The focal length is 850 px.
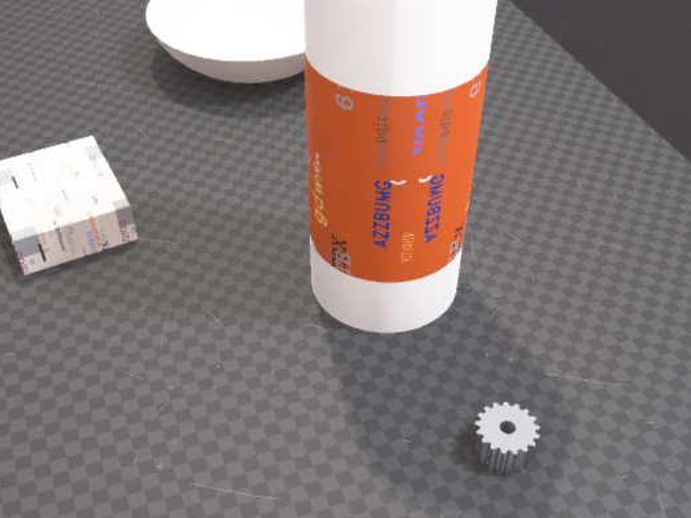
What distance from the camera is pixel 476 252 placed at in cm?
53.6

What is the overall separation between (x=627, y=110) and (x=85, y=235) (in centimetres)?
40.7

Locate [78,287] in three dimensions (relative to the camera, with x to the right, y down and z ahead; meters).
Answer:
(-0.161, 0.018, 0.511)

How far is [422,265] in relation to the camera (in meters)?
0.455

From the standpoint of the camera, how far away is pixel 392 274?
45.5 cm

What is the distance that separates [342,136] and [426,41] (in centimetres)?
6.4

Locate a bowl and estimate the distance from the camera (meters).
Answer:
[234, 21], 0.737 meters

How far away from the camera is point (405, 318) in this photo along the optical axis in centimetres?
48.0

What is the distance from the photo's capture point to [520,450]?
0.407 meters

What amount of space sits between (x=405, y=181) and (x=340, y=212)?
4.2 centimetres

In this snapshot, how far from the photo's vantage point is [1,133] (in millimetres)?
628

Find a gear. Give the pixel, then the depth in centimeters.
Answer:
(505, 439), 41.0 centimeters

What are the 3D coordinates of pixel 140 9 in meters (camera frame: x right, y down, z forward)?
(-0.183, -0.221, 0.769)

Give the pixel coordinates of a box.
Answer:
(61,203)

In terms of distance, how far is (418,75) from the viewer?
0.375 metres

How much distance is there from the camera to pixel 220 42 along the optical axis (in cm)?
71.8
